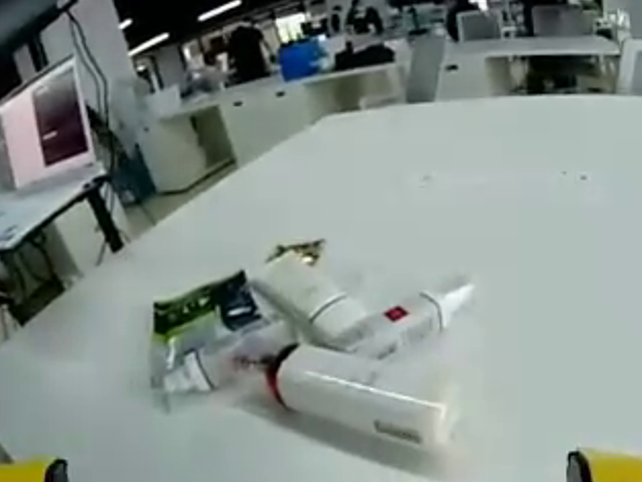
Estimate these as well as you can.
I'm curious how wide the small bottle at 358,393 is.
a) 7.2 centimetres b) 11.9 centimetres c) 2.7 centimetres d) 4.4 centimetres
d
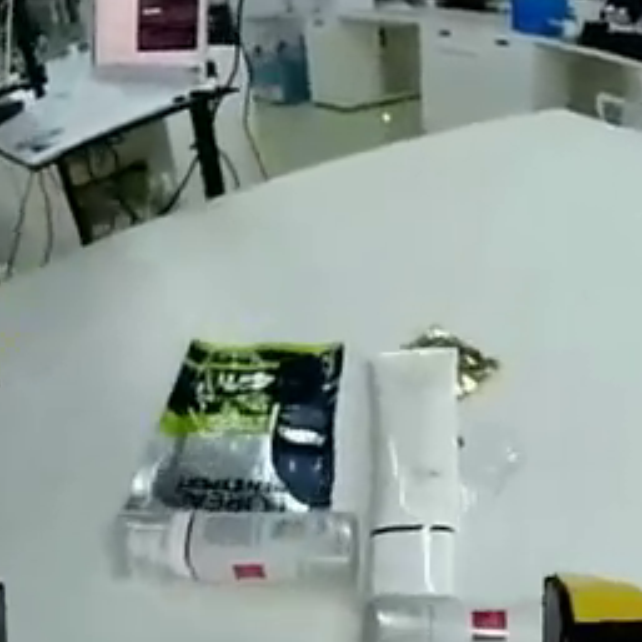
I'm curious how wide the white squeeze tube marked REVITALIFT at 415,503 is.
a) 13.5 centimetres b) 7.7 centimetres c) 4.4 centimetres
c
